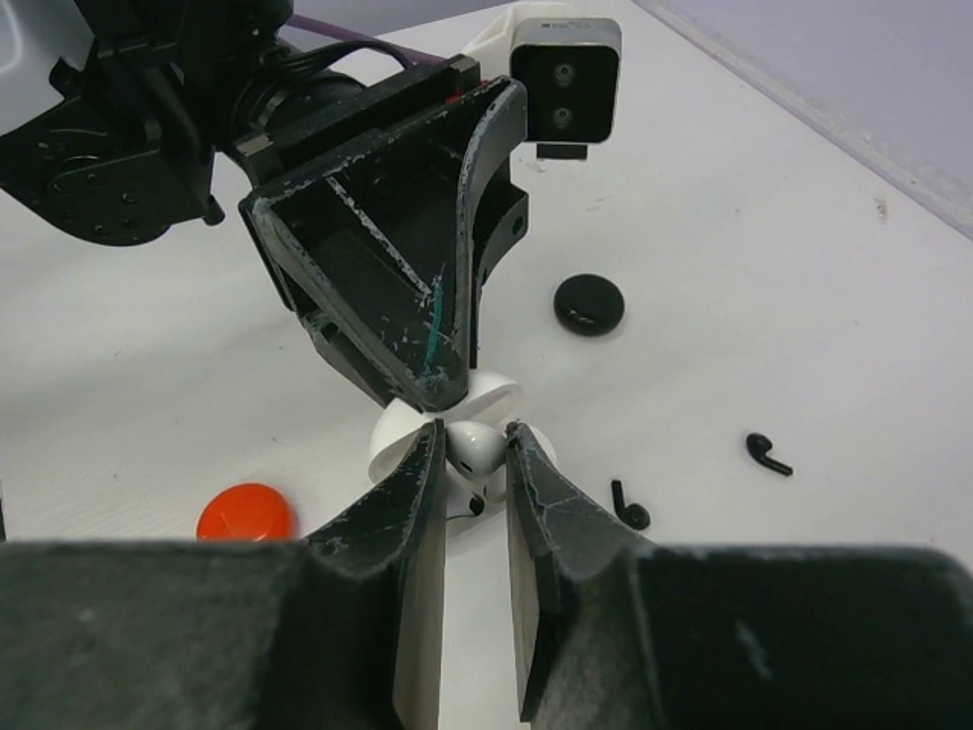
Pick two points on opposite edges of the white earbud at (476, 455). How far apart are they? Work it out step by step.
True span ≈ 1.4 cm
Edges: (476, 423), (476, 481)
Span in the image = 481 − 423 = 58 px
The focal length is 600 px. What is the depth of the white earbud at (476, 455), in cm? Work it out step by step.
Distance from the camera = focal length × true span / span in the image = 600 × 1.4 / 58 = 14.5 cm
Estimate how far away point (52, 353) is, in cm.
39.0
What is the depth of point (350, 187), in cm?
17.7
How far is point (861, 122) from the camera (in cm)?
52.1
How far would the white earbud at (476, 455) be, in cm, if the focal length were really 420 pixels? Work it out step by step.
Distance from the camera = focal length × true span / span in the image = 420 × 1.4 / 58 = 10.1 cm
